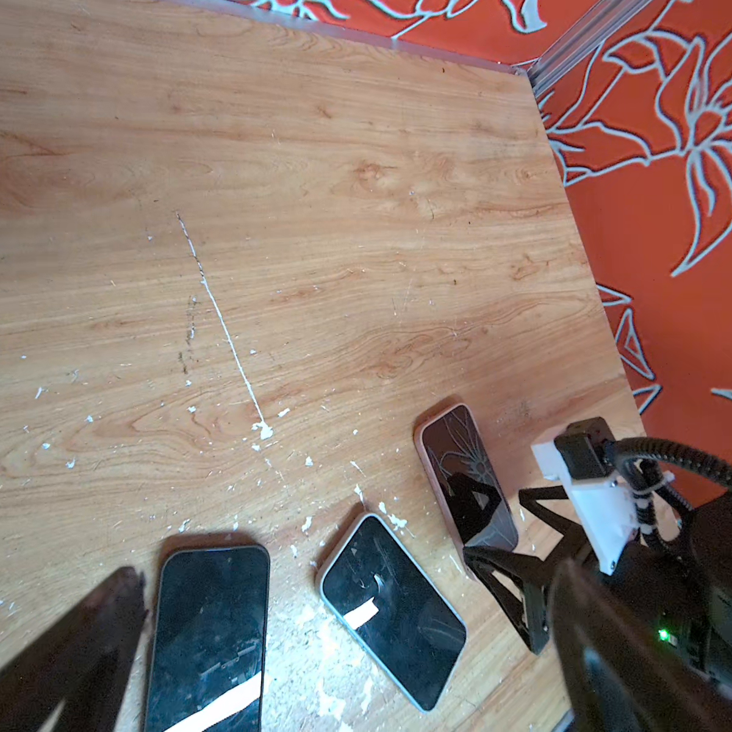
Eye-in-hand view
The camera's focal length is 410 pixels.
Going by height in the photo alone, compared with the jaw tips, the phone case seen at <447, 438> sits higher.
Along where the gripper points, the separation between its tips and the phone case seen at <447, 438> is 26.4 cm.
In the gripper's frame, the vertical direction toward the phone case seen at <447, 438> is down.
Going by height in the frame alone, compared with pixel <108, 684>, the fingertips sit higher.
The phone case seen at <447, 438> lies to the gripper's right.
